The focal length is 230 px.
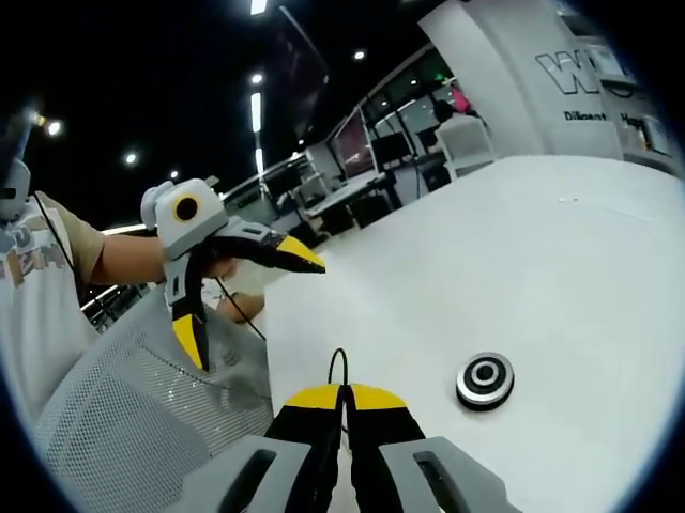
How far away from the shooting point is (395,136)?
96.43 inches

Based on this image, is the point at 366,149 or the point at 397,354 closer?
the point at 397,354

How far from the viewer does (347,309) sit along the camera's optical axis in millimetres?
307

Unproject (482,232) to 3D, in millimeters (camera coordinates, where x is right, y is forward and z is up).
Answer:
(224, 317, 63)

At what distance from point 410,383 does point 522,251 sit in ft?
0.729

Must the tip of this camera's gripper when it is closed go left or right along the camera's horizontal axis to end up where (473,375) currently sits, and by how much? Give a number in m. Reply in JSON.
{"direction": "right", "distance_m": 0.082}

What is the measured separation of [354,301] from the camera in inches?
12.45

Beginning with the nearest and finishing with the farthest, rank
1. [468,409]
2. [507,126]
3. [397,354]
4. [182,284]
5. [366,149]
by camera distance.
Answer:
[468,409], [182,284], [397,354], [366,149], [507,126]

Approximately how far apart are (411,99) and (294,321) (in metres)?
4.101

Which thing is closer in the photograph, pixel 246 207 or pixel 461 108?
pixel 461 108

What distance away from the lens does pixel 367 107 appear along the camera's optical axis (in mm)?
3692

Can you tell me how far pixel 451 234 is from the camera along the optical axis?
0.361 m

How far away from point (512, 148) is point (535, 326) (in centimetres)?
234.7

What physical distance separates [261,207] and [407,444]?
491.0cm

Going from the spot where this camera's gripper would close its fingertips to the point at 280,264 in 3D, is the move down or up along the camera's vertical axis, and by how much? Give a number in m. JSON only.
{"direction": "up", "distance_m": 0.068}

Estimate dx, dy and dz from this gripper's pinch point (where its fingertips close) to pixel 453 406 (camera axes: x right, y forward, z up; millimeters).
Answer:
(73, 2, -36)

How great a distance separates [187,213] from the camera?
17.4 cm

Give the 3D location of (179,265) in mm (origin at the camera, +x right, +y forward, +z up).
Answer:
(-163, 179, 6)

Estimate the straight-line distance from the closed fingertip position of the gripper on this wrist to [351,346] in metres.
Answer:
0.115

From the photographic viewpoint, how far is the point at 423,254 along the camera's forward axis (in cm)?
34.5

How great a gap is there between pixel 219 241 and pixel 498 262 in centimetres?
32.5

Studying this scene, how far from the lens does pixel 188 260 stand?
184 mm

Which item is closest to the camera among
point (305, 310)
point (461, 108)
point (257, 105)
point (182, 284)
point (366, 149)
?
point (182, 284)

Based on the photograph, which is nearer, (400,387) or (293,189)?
(400,387)

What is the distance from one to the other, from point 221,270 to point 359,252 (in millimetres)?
301

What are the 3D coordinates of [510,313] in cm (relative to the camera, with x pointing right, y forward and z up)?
(15.5, 16.9, -4.0)

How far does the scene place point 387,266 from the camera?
365 mm
